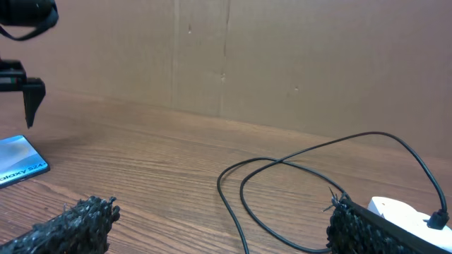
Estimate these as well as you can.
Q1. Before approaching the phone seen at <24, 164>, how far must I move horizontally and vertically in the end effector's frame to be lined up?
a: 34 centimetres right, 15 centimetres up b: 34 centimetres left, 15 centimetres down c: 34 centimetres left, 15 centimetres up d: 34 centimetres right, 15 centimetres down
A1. b

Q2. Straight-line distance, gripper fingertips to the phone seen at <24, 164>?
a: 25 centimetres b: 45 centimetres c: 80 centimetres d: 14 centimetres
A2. b

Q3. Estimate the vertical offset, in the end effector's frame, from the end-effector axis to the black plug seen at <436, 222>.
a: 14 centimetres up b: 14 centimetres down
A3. b

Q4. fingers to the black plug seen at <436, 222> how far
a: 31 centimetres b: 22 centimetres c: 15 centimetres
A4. a

